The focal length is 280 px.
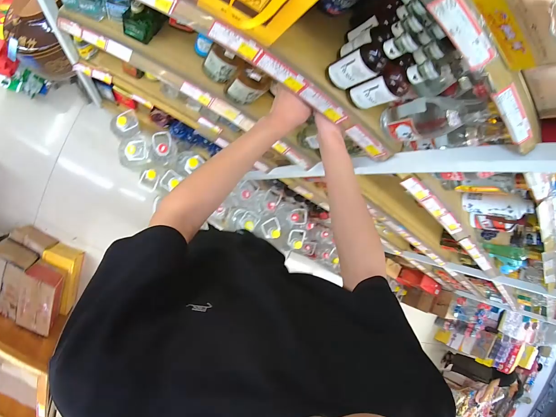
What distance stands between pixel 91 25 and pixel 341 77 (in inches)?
24.71

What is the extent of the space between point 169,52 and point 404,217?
936mm

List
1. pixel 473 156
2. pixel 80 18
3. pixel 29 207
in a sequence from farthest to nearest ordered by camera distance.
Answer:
pixel 29 207
pixel 80 18
pixel 473 156

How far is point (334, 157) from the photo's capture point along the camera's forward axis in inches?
19.43

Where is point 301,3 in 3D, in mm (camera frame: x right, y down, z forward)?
(35, -251, 273)

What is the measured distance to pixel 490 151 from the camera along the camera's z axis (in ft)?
1.083

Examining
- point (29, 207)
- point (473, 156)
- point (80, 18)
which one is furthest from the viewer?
point (29, 207)

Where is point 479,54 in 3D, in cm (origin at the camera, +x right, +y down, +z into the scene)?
(20.8, -15.1, 19.1)

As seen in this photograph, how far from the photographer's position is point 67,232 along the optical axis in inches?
48.17

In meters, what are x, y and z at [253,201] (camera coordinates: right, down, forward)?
(-0.125, -0.038, 1.419)

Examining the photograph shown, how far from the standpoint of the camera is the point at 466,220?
688mm

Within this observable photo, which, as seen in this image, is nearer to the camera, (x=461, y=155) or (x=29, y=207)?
(x=461, y=155)

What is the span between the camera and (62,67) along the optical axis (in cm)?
71.1

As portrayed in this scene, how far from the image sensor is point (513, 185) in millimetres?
432

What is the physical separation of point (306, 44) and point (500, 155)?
365 mm

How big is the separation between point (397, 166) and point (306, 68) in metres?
0.264

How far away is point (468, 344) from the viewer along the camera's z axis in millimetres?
2273

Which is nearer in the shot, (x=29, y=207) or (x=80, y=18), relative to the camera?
(x=80, y=18)

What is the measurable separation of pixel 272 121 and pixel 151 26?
0.384m

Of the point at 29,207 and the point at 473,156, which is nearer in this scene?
the point at 473,156

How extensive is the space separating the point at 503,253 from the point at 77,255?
1.828 meters

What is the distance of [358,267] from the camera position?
45.9cm

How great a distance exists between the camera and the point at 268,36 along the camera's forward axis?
358mm
